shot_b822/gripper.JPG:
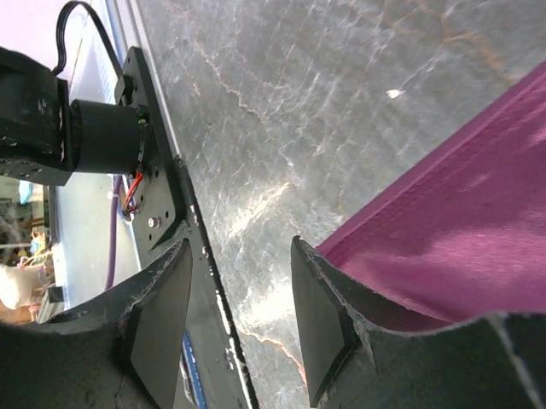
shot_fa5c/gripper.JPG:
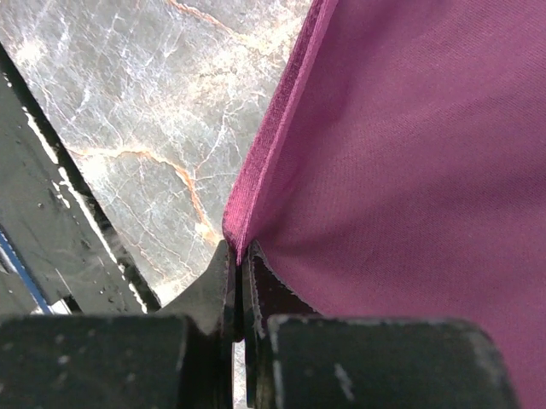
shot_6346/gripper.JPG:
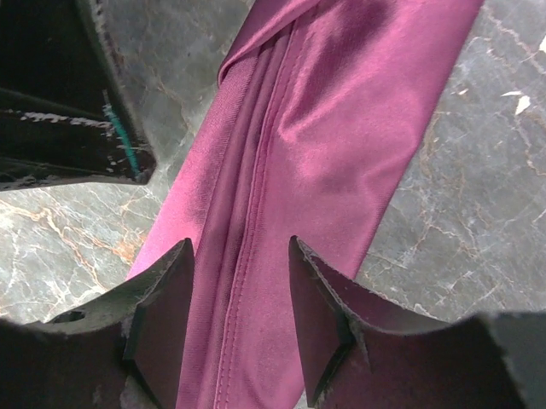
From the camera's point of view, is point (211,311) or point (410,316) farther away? point (211,311)
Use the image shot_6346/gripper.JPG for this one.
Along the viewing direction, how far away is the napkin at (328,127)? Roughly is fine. 16 cm
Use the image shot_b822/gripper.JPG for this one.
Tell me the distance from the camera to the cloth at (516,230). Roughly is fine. 12 cm
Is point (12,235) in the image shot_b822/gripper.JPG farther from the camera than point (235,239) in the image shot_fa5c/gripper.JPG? yes
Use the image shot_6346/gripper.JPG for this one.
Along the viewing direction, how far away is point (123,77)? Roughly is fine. 17 cm
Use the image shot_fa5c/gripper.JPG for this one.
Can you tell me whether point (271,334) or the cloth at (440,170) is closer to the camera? point (271,334)
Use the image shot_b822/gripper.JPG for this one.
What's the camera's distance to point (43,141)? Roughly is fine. 25 cm
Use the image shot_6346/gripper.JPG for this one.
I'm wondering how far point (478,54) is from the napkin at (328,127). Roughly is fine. 7 cm
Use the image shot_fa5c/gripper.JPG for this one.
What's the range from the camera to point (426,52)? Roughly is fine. 13 cm
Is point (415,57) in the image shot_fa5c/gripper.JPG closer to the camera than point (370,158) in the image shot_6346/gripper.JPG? yes
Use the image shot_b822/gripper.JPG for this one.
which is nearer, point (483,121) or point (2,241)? point (483,121)
